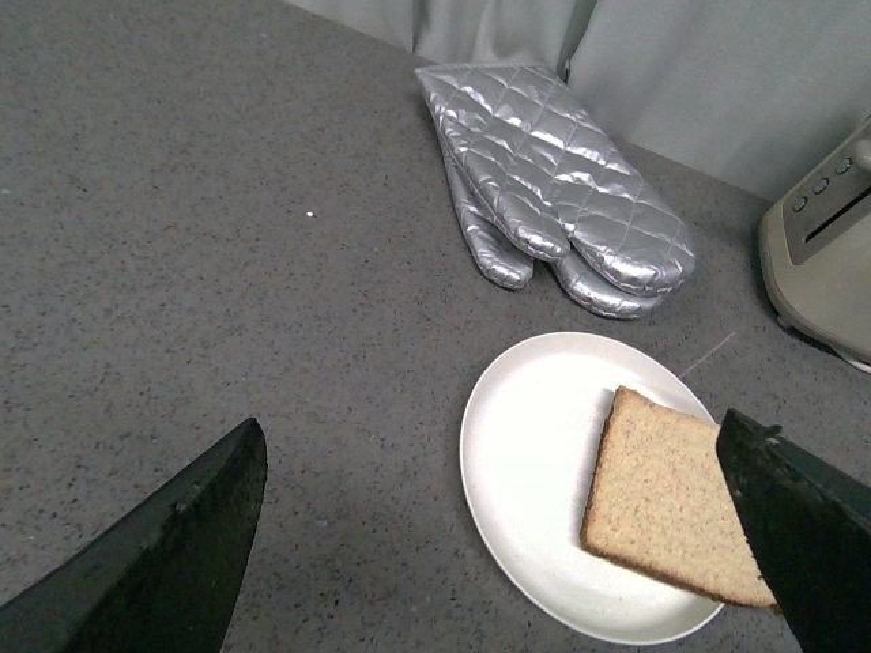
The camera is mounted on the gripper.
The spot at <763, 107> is 0.09 m above the work surface.
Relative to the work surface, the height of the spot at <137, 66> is 0.00 m.
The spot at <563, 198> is 0.03 m above the work surface.
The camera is 0.29 m above the work surface.
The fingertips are 0.20 m off the work surface.
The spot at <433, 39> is 0.02 m above the work surface.
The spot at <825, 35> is 0.15 m above the work surface.
